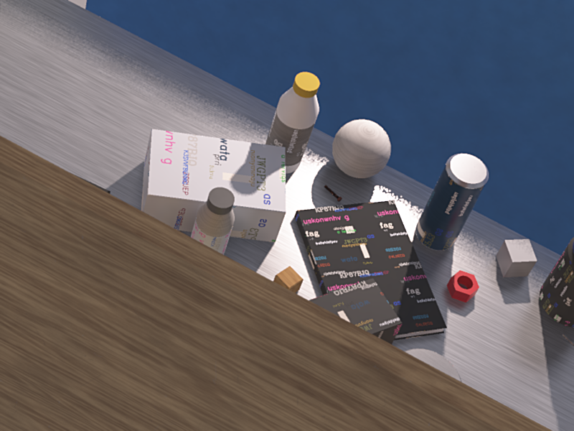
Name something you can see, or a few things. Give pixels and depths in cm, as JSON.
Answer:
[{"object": "bottle", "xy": [295, 119], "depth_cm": 166.9}, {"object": "book", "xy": [369, 253], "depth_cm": 168.3}]

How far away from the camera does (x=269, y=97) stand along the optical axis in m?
2.328

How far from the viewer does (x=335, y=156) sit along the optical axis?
174.0 centimetres

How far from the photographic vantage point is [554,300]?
1677 millimetres

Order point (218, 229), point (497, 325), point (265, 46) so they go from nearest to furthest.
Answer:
point (218, 229) < point (497, 325) < point (265, 46)

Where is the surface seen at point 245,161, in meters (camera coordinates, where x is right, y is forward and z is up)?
(-0.050, 1.665, 0.065)

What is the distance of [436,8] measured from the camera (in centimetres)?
204.8

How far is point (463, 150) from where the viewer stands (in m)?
2.216

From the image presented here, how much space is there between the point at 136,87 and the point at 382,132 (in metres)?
0.323

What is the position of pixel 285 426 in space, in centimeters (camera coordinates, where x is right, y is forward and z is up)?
(-0.1, 102.5, -15.6)

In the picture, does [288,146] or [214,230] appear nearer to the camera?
[214,230]

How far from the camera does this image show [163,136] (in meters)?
1.660

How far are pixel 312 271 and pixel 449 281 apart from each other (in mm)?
170

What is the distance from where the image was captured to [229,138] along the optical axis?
176.3 centimetres

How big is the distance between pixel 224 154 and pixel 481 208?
0.740m

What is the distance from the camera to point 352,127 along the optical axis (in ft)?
5.671

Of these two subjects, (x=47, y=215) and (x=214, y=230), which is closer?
(x=47, y=215)

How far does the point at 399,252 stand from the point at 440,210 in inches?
2.93
